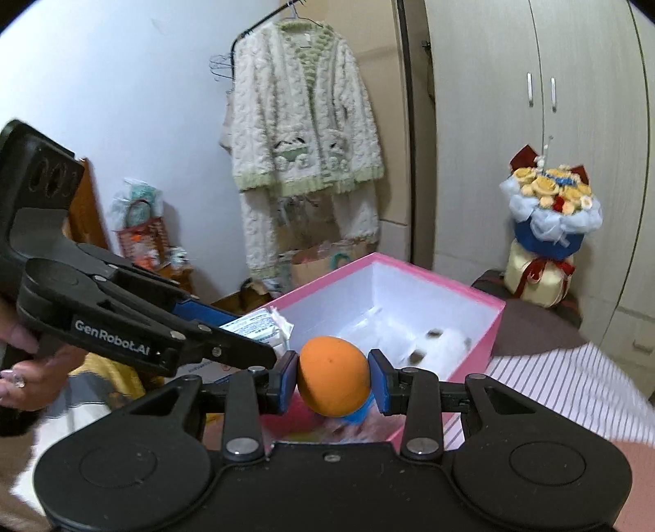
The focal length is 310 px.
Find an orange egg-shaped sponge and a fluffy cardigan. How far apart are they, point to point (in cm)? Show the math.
Orange egg-shaped sponge: pixel (333, 370), depth ~ 12.6 cm
Fluffy cardigan: pixel (303, 128), depth ~ 90.6 cm
Offset across the image ~ 57.4 cm
Depth offset = 90.6 - 12.6 = 78.0 cm
Straight-line distance = sqrt(offset across the image**2 + depth offset**2) = sqrt(57.4**2 + 78.0**2) = 96.8 cm
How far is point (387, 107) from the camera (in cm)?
103.8
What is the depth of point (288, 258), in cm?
134.2
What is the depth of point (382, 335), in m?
0.45
